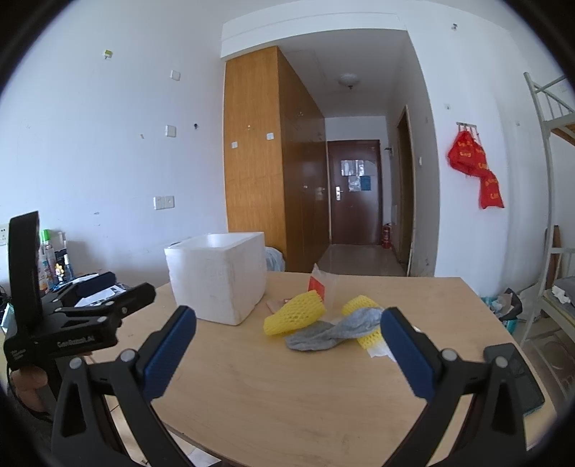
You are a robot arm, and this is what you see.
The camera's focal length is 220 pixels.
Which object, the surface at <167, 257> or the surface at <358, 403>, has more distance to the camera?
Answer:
The surface at <167, 257>
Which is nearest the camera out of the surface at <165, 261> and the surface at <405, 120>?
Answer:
The surface at <165, 261>
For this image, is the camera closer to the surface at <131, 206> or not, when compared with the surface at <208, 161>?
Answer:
Yes
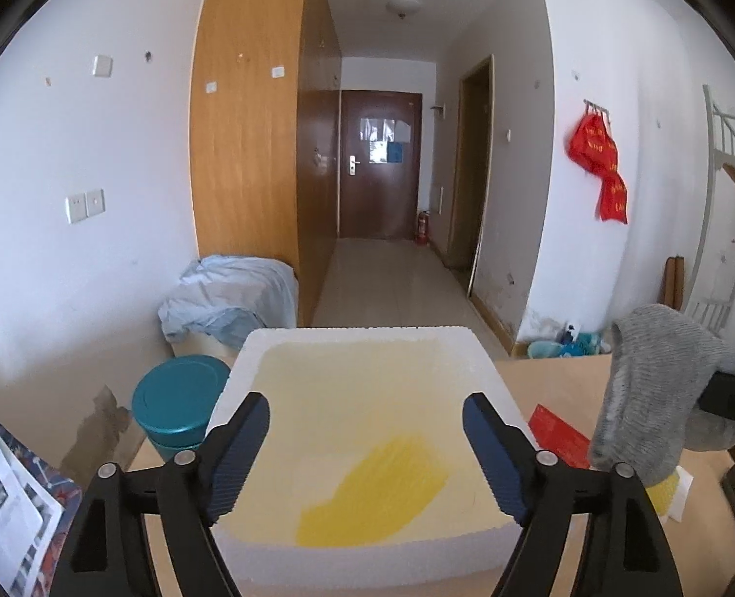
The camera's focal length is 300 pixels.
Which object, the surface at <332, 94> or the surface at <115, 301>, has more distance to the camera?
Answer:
The surface at <332, 94>
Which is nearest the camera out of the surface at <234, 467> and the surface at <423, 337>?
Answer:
The surface at <234, 467>
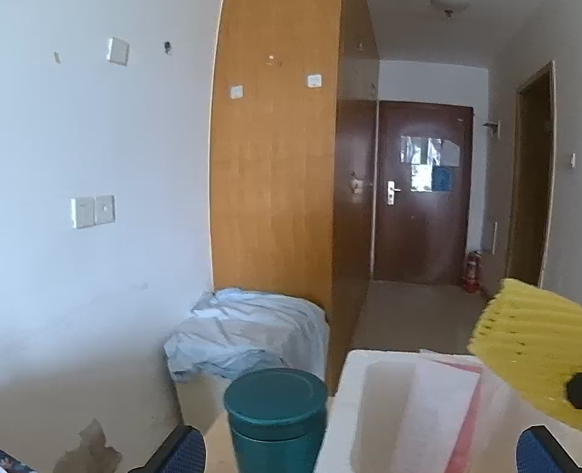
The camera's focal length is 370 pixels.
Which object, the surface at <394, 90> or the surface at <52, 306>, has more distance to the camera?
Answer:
The surface at <394, 90>
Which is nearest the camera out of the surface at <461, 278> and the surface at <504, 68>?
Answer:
The surface at <504, 68>
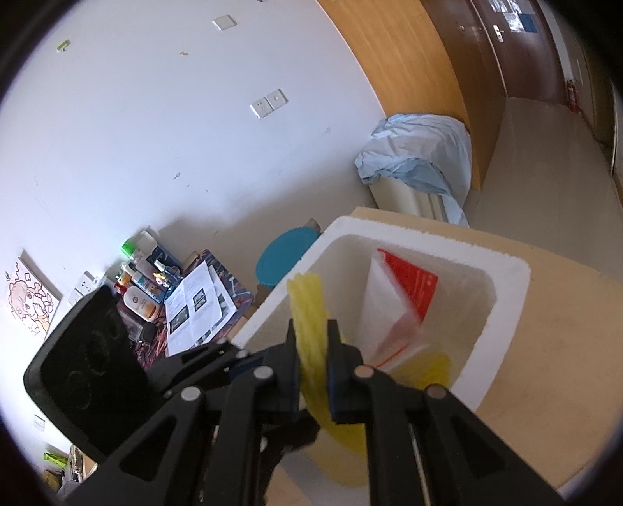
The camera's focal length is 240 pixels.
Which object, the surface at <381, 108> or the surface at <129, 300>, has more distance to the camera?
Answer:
The surface at <381, 108>
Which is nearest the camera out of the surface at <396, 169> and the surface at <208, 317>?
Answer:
The surface at <208, 317>
